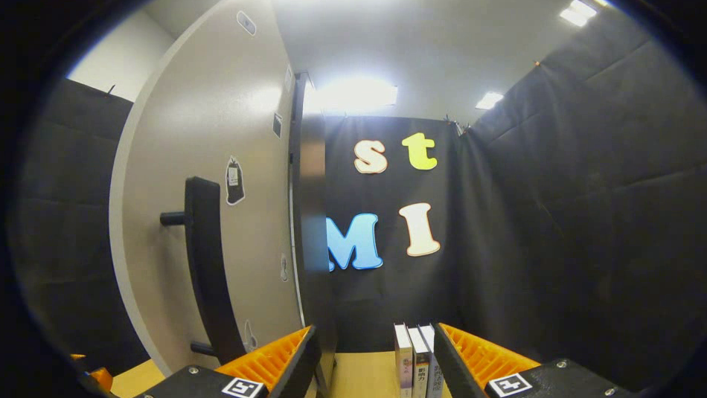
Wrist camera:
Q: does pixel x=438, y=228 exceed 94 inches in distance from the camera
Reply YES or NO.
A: NO
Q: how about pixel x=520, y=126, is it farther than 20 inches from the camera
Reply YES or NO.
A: YES
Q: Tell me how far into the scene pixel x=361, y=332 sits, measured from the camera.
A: approx. 34.9 inches
